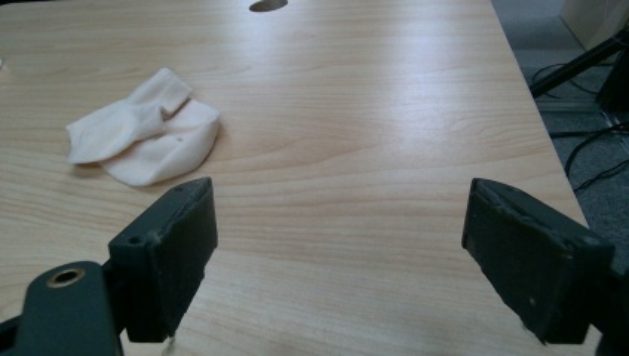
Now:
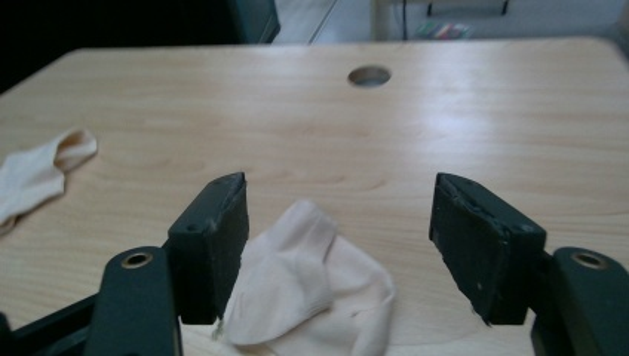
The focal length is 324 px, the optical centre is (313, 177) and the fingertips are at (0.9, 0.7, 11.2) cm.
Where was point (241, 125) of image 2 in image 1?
[142, 42]
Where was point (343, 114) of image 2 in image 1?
[235, 30]
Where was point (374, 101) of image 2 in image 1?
[269, 20]
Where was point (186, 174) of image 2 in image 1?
[80, 76]
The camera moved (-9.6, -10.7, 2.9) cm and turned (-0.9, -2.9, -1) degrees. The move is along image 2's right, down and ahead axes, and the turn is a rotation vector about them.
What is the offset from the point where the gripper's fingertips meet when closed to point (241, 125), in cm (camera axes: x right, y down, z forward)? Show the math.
Same point in image 1: (142, 42)
Lens distortion: small
Corrected for the turn = (142, 42) rotated by (0.9, 2.9, 1) degrees = (164, 37)
Shift in y = 37 - 125 = -88 px
Pixels from centre = 37 - 177 = -140 px
Depth = (focal length * move down - pixels from centre * move ahead) / shift = (324 * (-10.7) - (-140) * 2.9) / (-88) = (-3466.8 - (-406)) / (-88) = -3060.8 / (-88) = 34.8 cm
Right of the camera ≈ -7.9 cm
Down from the camera ≈ -5.6 cm
Offset = (right, down, depth) - fingertips = (-7.9, -5.6, 34.8) - (0.9, 0.7, 11.2) = (-8.8, -6.3, 23.6) cm
Between the fingers? no
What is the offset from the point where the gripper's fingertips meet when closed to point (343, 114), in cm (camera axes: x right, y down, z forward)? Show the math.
Same point in image 1: (235, 30)
Lens distortion: small
Corrected for the turn = (235, 30) rotated by (0.9, 2.9, 1) degrees = (254, 24)
Shift in y = 24 - 114 = -90 px
Pixels from centre = 24 - 177 = -153 px
Depth = (focal length * move down - pixels from centre * move ahead) / shift = (324 * (-10.7) - (-153) * 2.9) / (-90) = (-3466.8 - (-443.7)) / (-90) = -3023.1 / (-90) = 33.6 cm
Right of the camera = (x - centre x) * depth / focal length = (343 - 313) * 33.6 / 324 = 3.1 cm
Down from the camera = (y - centre y) * depth / focal length = (114 - 177) * 33.6 / 324 = -6.5 cm
Offset = (right, down, depth) - fingertips = (3.1, -6.5, 33.6) - (0.9, 0.7, 11.2) = (2.2, -7.2, 22.4) cm
Between the fingers? no
